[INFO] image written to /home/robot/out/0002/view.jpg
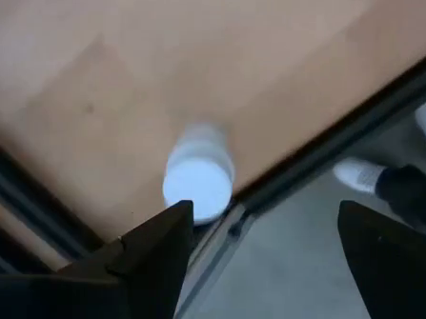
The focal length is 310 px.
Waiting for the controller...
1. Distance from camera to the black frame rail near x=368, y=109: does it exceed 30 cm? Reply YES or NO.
NO
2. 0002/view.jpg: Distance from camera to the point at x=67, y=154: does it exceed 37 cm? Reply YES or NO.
NO
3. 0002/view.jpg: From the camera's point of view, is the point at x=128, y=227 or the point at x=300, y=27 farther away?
the point at x=128, y=227
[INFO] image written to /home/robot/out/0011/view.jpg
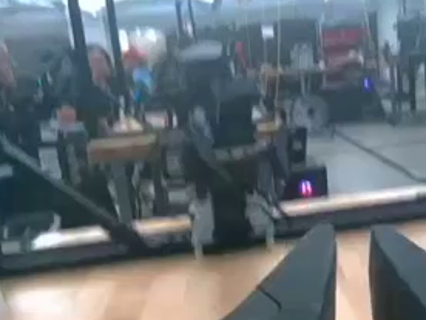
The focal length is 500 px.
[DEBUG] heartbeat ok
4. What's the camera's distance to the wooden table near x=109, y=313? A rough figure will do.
63 cm
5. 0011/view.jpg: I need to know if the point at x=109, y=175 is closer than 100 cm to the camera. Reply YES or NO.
NO
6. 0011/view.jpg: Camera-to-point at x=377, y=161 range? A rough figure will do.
439 cm
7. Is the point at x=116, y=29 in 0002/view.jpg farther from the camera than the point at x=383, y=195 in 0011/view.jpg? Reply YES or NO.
NO
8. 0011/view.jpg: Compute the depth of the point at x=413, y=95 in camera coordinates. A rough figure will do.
471 cm
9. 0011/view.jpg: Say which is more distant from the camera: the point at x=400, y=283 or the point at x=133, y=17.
the point at x=133, y=17
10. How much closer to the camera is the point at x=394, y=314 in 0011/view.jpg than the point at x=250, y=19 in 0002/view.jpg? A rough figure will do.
12 cm
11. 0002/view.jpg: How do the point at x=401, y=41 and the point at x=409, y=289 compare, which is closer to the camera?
the point at x=409, y=289
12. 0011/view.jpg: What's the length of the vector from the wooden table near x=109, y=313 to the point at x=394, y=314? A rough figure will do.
59 cm
